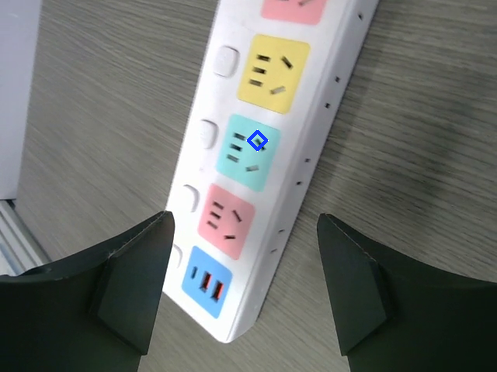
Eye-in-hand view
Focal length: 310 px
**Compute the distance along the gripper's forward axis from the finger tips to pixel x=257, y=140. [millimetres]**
37

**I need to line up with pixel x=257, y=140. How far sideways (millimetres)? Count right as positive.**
+7

